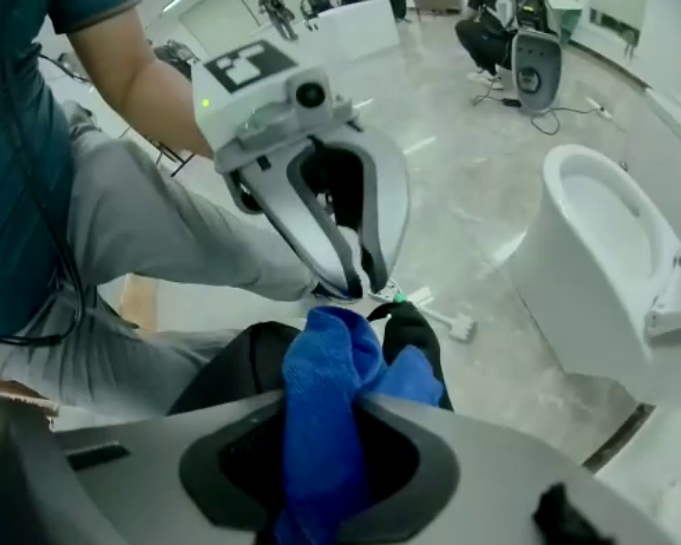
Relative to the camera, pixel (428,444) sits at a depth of 5.5 cm.
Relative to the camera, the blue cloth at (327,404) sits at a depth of 7.8 cm.
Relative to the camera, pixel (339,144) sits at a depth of 12.4 cm.
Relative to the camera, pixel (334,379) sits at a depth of 8.4 cm.
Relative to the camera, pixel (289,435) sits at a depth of 7.1 cm.
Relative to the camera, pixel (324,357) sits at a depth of 9.2 cm.
